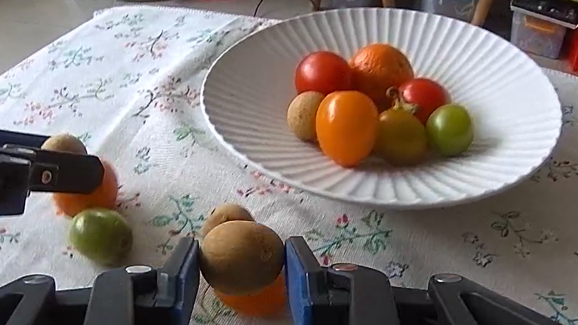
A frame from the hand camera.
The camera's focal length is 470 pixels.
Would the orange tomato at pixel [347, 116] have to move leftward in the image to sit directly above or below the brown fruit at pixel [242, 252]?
Yes

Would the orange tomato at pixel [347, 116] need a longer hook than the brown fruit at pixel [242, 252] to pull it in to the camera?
Yes

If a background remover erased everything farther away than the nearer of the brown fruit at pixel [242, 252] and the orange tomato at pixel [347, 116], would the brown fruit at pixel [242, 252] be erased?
No

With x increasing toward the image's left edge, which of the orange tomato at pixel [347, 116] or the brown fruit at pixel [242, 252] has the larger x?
The brown fruit

